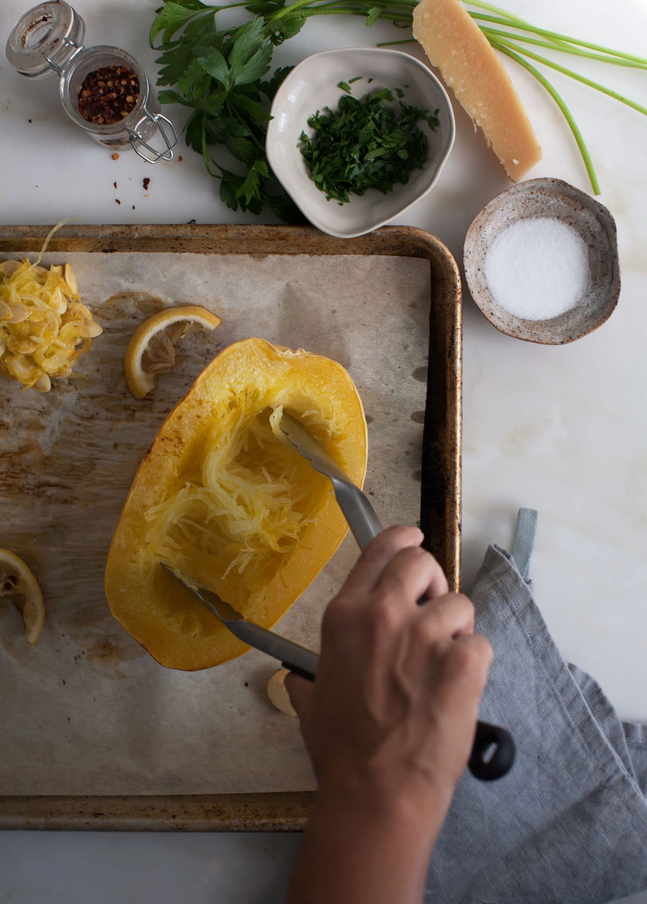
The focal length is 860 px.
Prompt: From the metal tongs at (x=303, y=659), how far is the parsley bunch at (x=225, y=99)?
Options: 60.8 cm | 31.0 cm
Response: 31.0 cm

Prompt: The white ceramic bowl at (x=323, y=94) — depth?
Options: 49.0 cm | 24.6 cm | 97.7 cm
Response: 49.0 cm

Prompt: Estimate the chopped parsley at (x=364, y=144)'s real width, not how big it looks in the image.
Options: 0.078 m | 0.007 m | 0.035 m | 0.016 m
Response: 0.078 m

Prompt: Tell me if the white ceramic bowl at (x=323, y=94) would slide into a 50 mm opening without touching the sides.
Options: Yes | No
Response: No

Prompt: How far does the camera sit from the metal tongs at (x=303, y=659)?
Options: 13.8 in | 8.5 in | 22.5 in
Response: 13.8 in

